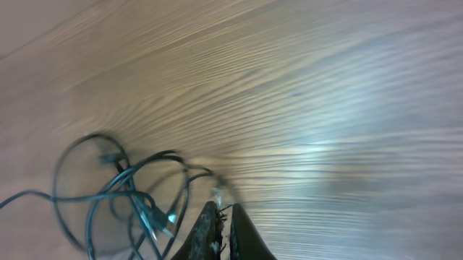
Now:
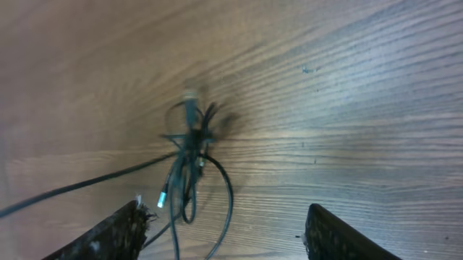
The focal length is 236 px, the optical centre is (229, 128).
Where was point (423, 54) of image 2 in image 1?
[392, 81]
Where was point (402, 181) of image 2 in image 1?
[383, 191]
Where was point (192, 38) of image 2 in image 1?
[192, 66]
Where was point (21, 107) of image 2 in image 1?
[17, 130]
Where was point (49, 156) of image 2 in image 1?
[42, 178]
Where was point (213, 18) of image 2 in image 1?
[212, 49]
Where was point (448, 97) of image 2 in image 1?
[414, 116]
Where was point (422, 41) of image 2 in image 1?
[390, 70]
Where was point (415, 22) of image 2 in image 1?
[383, 55]
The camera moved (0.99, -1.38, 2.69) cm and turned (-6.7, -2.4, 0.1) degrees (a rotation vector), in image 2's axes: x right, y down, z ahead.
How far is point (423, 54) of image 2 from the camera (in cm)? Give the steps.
In image 1: (392, 81)
Lens distortion: small
Corrected for the turn = (392, 81) rotated by (6.7, 2.4, -0.1) degrees = (412, 49)
Disparity in x = 412 − 423 = -11 px
Pixels from centre = 412 − 229 = 183 px
Depth = (focal length × move right − pixels from centre × move ahead) / disparity = (236 × 0.99 − 183 × 2.69) / (-11) = (233.64 − 492.27) / (-11) = -258.63 / (-11) = 23.5 cm
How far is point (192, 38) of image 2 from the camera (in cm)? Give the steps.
In image 1: (192, 66)
Lens distortion: small
Corrected for the turn = (192, 66) rotated by (6.7, 2.4, -0.1) degrees = (201, 36)
Disparity in x = 201 − 192 = 9 px, too small to triangulate
Depth by eye ≈ 36.1 cm
